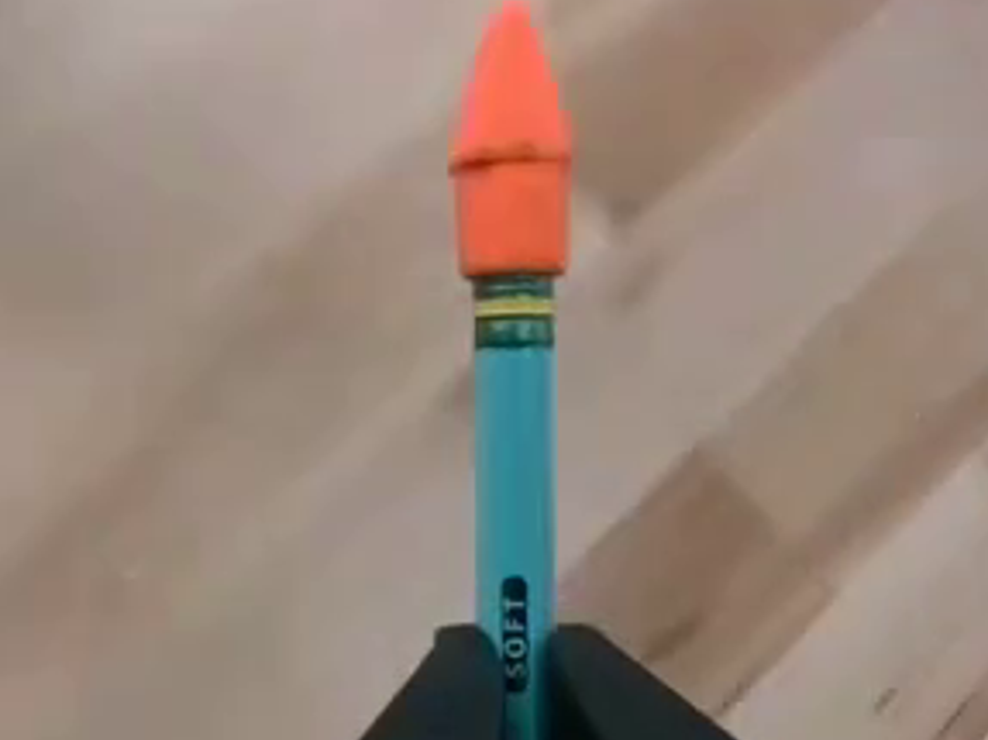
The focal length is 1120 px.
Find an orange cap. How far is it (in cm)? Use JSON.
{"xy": [504, 101], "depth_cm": 9.8}
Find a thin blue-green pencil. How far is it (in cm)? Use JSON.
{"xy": [511, 411], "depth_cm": 9.8}
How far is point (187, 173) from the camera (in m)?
0.230
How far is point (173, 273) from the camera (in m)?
0.226
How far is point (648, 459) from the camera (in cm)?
23.9
